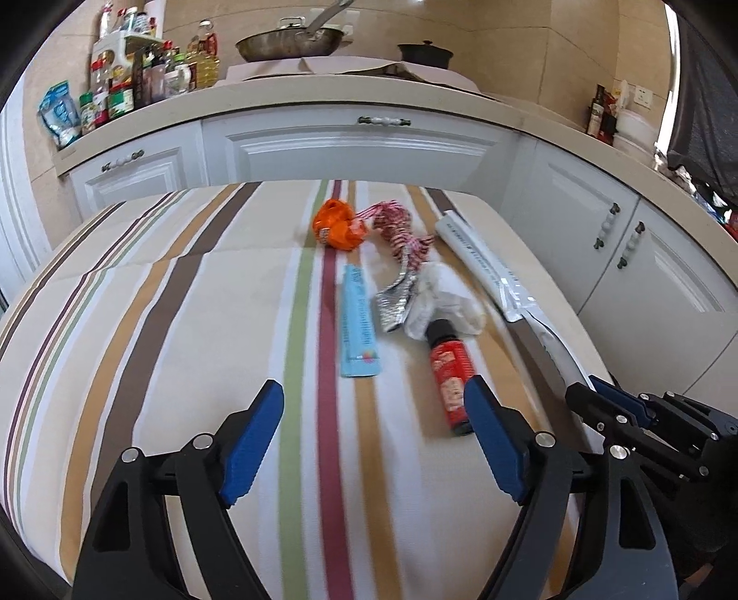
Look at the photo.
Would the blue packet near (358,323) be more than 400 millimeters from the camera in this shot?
No.

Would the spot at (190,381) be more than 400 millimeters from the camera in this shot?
No.

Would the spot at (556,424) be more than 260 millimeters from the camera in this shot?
No.

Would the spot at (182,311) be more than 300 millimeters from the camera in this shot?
No.

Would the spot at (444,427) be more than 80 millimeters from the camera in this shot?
Yes.

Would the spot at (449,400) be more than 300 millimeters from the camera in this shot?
No.

